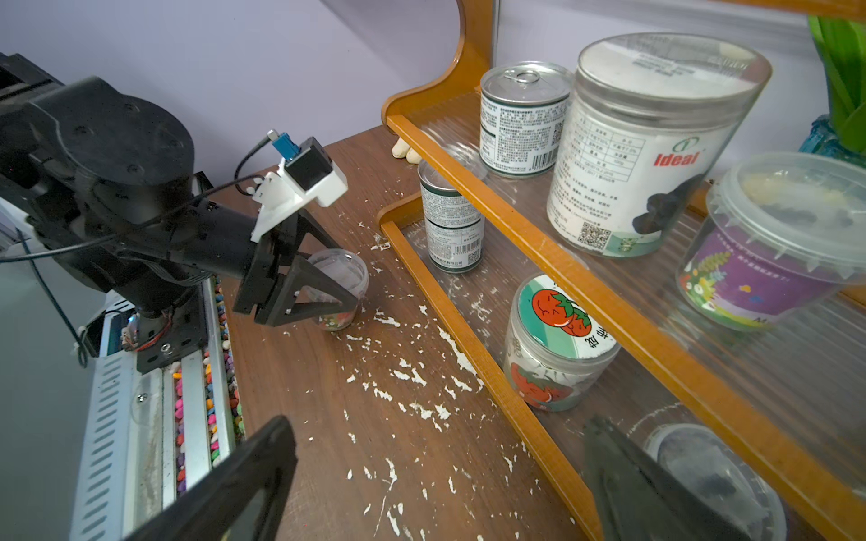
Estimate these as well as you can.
Query: If I want the fingers aimed exactly at the dark-filled cup at (702, 474), how do I shift them without going forward? Round it. Tell me briefly.
Result: Move 17 cm to the right and 11 cm down.
Query: Find the distance between the dark-filled cup at (702, 474) and the camera. Round it. Tell me briefly.
Result: The camera is 19 cm from the dark-filled cup at (702, 474).
